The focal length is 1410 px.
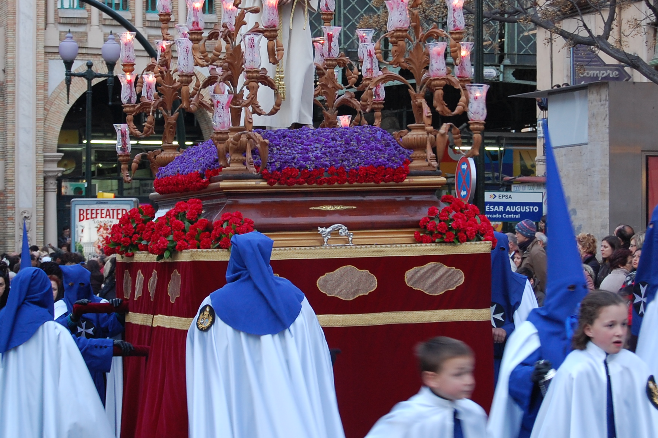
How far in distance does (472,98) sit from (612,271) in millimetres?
3085

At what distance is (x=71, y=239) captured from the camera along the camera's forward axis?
23.7 meters

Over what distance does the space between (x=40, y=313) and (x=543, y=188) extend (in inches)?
565

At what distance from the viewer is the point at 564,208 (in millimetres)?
6433

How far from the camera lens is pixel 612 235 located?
12947 mm

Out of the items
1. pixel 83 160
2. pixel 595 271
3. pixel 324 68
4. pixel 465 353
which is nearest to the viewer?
pixel 465 353

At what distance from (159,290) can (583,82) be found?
12.4m

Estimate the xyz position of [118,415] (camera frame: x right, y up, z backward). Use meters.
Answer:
(-1.57, -1.47, -10.62)

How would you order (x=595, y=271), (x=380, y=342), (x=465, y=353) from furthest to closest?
(x=595, y=271) → (x=380, y=342) → (x=465, y=353)

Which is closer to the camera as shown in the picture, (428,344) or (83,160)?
(428,344)

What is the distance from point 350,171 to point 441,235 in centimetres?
85

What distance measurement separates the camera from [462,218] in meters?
9.54

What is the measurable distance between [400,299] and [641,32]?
733 inches

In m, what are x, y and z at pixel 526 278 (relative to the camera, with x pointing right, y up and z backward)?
(1.63, -0.49, -11.68)

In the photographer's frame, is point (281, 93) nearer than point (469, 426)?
No

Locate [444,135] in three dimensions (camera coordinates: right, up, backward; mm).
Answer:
(820, 597, -10055)

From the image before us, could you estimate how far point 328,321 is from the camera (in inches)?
364

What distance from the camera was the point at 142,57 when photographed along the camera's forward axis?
119 ft

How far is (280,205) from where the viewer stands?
968 centimetres

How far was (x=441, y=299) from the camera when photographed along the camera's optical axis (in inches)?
373

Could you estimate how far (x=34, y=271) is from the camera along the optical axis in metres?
9.28

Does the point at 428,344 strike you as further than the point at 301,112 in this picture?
No

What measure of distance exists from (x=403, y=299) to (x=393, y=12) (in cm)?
196
